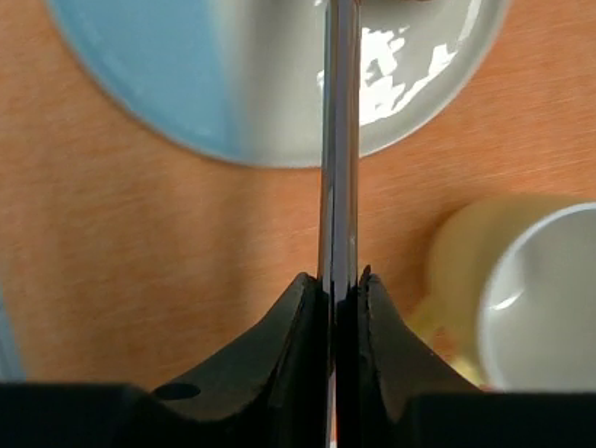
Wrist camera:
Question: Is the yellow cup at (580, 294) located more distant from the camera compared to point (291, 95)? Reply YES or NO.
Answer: NO

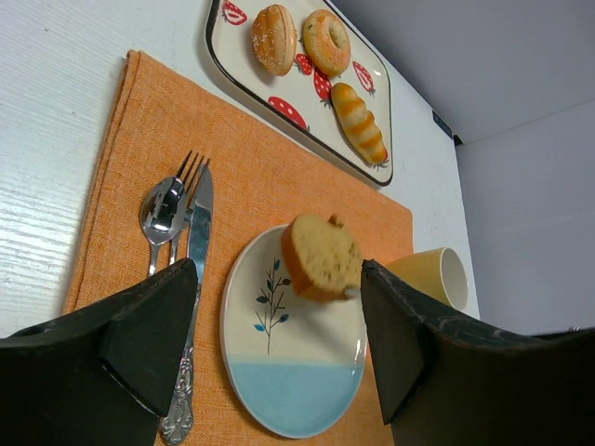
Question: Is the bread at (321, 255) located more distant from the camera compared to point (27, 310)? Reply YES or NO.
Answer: YES

